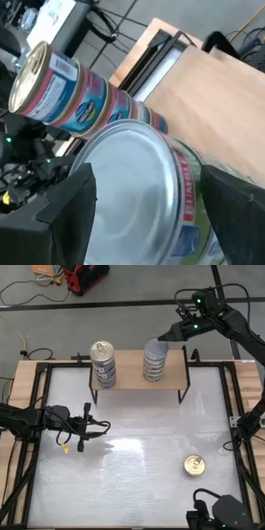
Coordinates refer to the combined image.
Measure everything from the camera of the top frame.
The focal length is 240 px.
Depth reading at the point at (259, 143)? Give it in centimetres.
26.3
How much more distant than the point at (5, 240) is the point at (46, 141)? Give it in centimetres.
49.7
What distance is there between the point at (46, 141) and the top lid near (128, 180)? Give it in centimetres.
46.0
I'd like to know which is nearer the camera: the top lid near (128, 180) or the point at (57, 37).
top lid near (128, 180)
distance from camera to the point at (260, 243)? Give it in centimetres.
6.8
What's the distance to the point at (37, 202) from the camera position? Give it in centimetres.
6.9
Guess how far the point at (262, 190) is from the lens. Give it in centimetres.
8.0
